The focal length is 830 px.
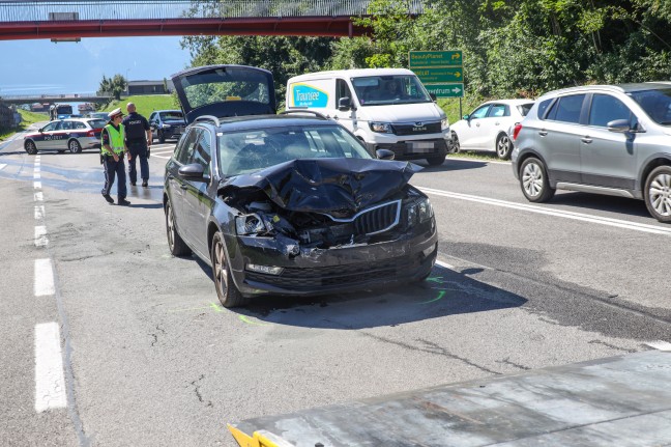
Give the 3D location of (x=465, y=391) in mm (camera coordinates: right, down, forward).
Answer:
(572, 739, 3670)

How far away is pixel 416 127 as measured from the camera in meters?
18.9

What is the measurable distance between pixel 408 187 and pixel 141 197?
10569 mm

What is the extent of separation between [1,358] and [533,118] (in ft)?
29.2

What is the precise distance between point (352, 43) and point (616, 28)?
2057 cm

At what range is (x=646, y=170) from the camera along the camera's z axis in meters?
10.5

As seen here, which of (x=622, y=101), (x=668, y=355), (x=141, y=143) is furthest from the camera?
(x=141, y=143)

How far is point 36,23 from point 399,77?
35335 millimetres

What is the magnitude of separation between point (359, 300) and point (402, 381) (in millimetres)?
2225

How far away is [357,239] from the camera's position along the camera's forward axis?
22.0 ft

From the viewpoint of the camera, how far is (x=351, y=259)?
6.60 m

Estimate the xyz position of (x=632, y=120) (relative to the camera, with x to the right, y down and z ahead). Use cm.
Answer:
(383, -133, 1077)

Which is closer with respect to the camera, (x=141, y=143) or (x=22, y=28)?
(x=141, y=143)

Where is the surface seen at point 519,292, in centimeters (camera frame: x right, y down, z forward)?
(159, 60, 719)

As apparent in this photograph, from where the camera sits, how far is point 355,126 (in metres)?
19.4

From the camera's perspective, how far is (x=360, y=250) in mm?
6625

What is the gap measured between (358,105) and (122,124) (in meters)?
5.60

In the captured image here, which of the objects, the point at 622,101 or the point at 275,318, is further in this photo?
the point at 622,101

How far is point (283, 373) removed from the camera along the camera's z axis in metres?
5.28

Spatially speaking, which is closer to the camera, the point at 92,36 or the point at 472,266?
the point at 472,266

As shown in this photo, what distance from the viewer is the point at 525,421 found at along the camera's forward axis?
310 centimetres

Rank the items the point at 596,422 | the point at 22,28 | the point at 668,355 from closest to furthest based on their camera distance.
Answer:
the point at 596,422 < the point at 668,355 < the point at 22,28

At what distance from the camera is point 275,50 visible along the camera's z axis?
192 feet
